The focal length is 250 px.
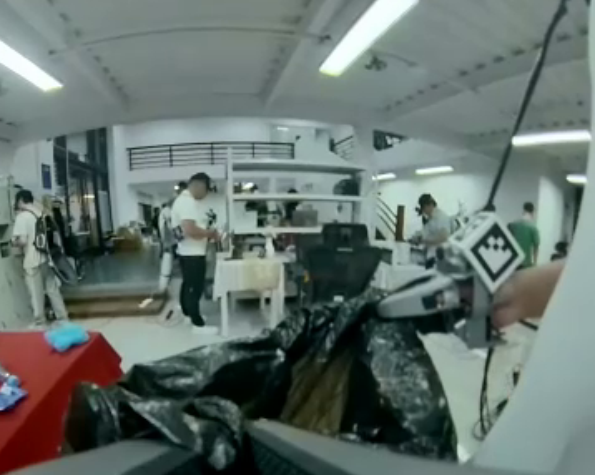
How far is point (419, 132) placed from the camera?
4.616m

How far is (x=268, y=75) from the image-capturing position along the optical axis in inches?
122.75

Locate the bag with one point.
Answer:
(213, 442)

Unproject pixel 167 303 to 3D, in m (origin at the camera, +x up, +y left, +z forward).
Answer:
(-0.843, 1.744, 2.989)

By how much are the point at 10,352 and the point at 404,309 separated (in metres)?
1.146

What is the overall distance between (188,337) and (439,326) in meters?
2.436

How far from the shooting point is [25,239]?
1.808 metres

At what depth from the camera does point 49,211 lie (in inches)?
114.72

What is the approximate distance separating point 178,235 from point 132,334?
121.2 cm

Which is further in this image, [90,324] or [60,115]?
[60,115]

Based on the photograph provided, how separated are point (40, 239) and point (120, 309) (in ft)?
4.313

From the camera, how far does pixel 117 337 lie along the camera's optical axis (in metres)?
2.002

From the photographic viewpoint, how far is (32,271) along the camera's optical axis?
184.1 centimetres

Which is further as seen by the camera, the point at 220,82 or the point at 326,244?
the point at 220,82

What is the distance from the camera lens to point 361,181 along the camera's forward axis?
410.4 cm

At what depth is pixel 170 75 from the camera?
106.69 inches

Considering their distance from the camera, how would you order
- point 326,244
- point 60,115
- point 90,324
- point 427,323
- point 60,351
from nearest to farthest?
point 427,323
point 60,351
point 326,244
point 90,324
point 60,115

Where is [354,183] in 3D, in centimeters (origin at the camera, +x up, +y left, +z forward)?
(80.4, -85.0, 390.2)
